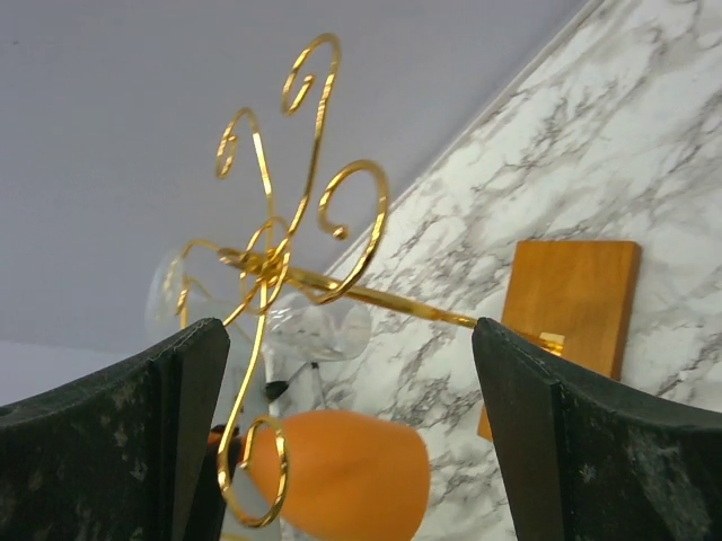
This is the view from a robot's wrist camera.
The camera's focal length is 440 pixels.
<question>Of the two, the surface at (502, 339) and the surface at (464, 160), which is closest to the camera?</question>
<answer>surface at (502, 339)</answer>
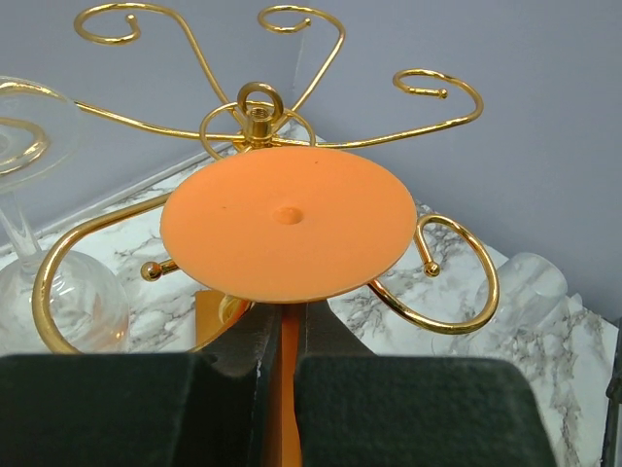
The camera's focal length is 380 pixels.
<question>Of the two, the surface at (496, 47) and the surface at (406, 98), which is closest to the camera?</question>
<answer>surface at (496, 47)</answer>
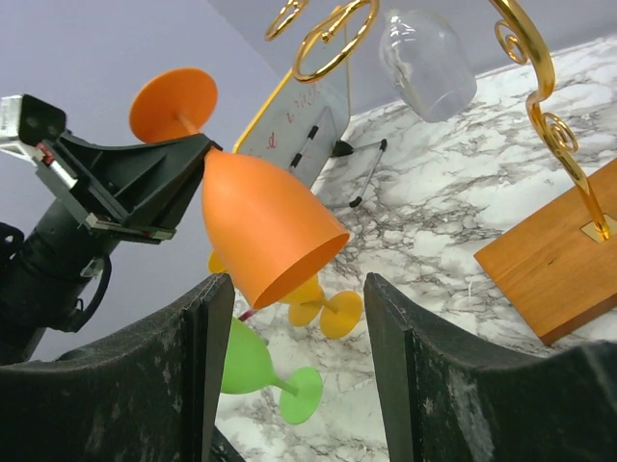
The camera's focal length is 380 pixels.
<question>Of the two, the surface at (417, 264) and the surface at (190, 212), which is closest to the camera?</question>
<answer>surface at (417, 264)</answer>
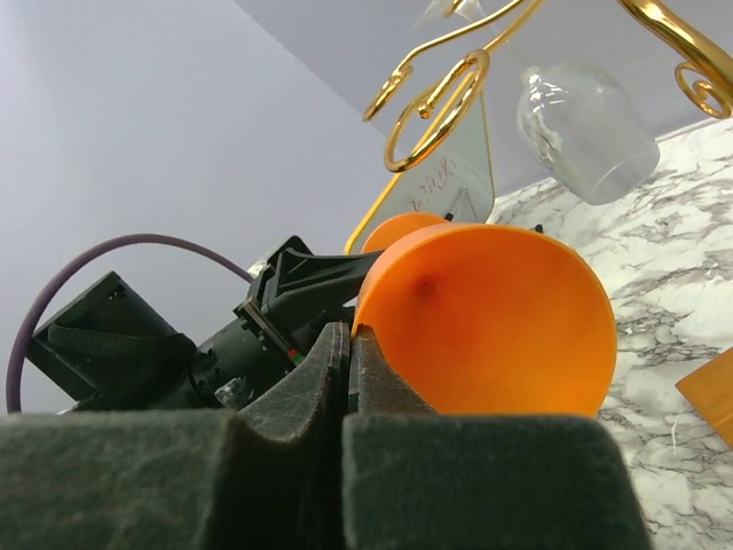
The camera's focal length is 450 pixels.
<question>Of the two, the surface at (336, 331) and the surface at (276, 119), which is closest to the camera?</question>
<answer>surface at (336, 331)</answer>
